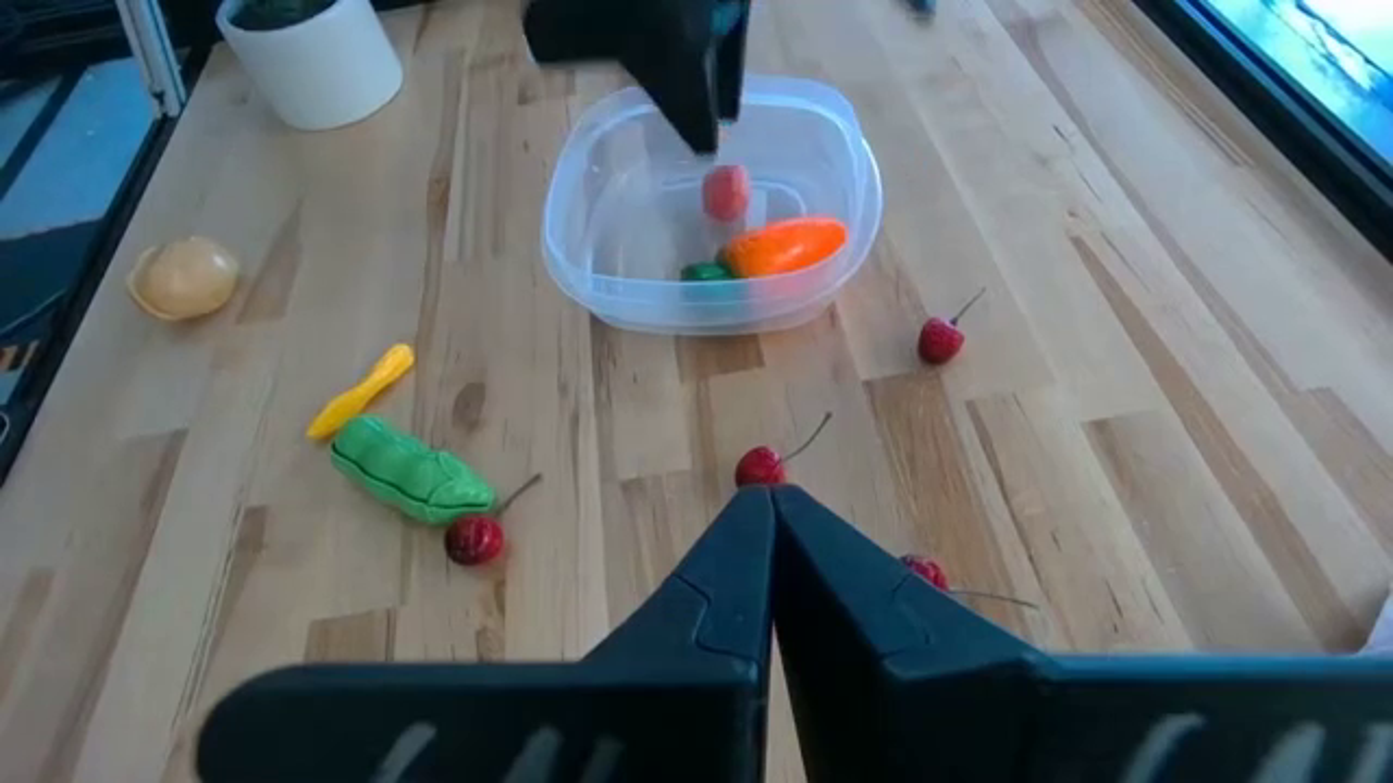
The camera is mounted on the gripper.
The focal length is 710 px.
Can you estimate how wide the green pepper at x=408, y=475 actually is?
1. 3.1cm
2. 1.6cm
1. 3.1cm
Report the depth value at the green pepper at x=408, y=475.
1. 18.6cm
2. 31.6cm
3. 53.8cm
2. 31.6cm
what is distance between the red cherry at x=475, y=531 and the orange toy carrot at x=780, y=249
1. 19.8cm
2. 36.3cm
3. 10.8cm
1. 19.8cm
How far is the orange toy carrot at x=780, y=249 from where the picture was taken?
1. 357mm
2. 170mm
1. 357mm
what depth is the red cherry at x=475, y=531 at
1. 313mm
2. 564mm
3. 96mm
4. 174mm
1. 313mm
